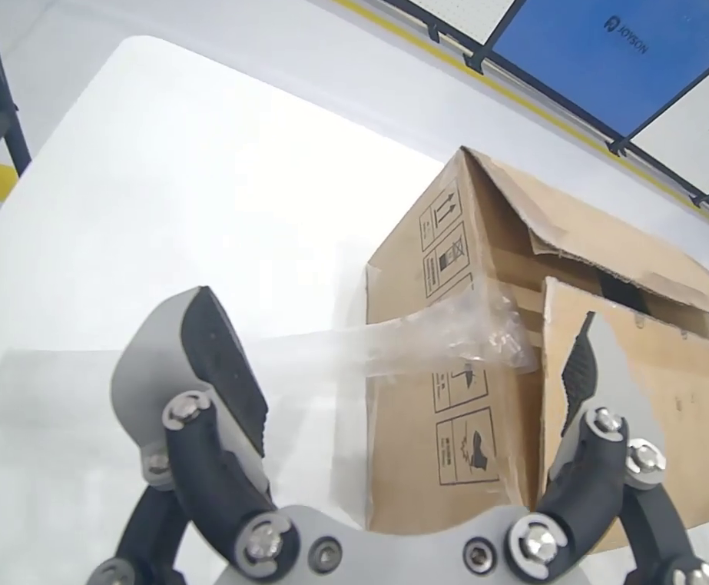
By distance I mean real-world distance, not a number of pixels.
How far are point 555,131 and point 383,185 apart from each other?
2.503 m

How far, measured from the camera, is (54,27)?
1.135 metres

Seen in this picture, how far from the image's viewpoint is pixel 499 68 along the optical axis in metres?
2.267

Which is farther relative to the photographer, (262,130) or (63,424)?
(262,130)

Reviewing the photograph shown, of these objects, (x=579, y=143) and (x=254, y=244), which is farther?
(x=579, y=143)

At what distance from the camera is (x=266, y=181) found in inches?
14.95

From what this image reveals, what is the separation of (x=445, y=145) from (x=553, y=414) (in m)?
1.764

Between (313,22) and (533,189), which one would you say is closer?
(533,189)

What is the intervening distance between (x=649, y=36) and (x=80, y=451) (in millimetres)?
3155

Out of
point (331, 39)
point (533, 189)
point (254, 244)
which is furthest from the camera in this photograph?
point (331, 39)

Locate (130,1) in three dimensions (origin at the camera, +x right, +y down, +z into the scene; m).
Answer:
(-0.785, -1.013, 1.314)

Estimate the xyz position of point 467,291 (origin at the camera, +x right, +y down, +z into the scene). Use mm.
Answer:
(64, 0, 203)

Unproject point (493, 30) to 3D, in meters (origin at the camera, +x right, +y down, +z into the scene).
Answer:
(0.817, -1.570, 2.074)

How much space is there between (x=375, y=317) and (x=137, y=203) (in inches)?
8.54

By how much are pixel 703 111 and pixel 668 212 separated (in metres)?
0.777

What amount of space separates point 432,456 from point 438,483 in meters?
0.015

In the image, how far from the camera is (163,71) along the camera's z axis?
0.393 m

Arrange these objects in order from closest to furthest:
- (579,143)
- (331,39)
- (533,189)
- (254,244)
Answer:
(533,189) → (254,244) → (331,39) → (579,143)

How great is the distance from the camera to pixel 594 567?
320mm

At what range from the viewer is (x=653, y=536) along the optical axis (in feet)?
0.206

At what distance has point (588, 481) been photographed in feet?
0.219

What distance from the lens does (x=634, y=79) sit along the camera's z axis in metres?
2.227

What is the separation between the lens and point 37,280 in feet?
0.867
